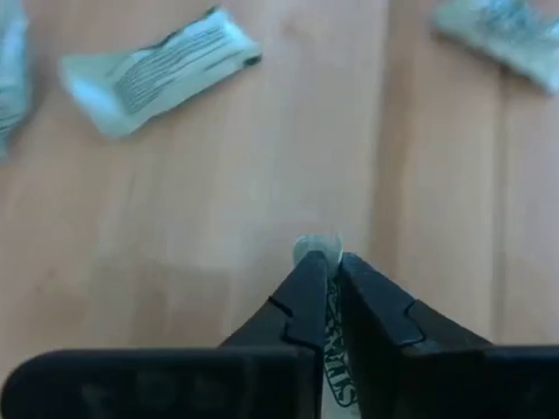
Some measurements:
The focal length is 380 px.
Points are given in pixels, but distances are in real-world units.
Question: Determine the distance from pixel (119, 267) to pixel (195, 334).
Answer: about 0.032 meters

Question: From the camera's viewpoint, is pixel (240, 286) closer in than pixel (305, 264)? (yes/no)
Answer: no

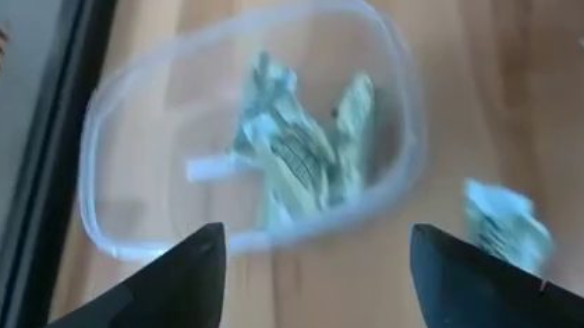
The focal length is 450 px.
Question: Determine the distance from pixel (244, 120) to pixel (351, 321).
Answer: about 0.099 meters

Question: From the camera's viewpoint, is pixel (526, 204) closer in than pixel (244, 120)? (yes/no)
Answer: yes

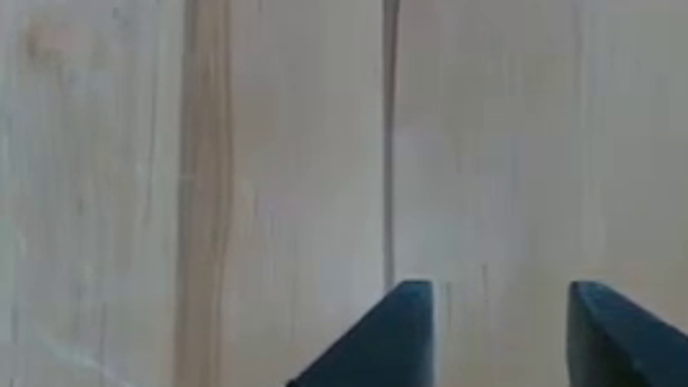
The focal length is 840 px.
Question: Determine the distance from pixel (124, 290) to pixel (426, 73).
Answer: about 0.077 meters

Question: From the camera's viewpoint, is pixel (514, 11) closer in than pixel (416, 370)? (yes/no)
Answer: no

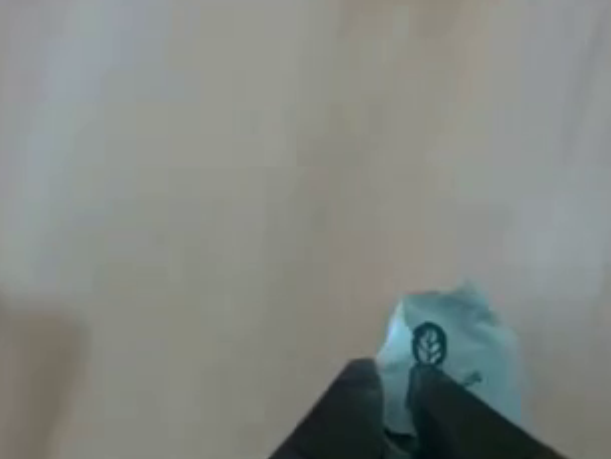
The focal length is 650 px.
Question: Determine the distance from pixel (233, 231) to pixel (165, 131).
Answer: about 0.025 meters

